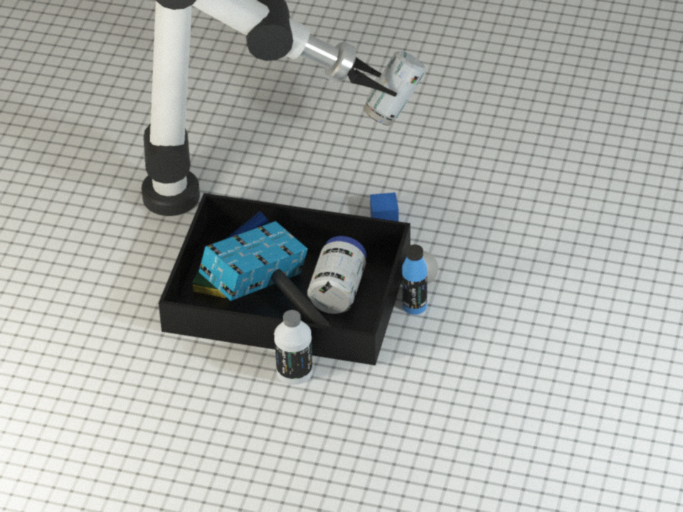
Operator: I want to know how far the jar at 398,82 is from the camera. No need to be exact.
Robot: ~4.3 meters
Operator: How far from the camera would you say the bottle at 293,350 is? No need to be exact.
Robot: ~4.0 meters
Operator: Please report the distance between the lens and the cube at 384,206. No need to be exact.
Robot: ~4.3 meters
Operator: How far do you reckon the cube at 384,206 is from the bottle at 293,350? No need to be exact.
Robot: ~0.4 meters
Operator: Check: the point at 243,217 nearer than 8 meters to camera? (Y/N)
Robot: Y
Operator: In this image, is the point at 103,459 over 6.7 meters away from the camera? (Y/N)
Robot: N
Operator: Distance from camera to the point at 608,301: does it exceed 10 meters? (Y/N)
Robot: N
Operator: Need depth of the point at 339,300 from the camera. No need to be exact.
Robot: ~4.1 meters
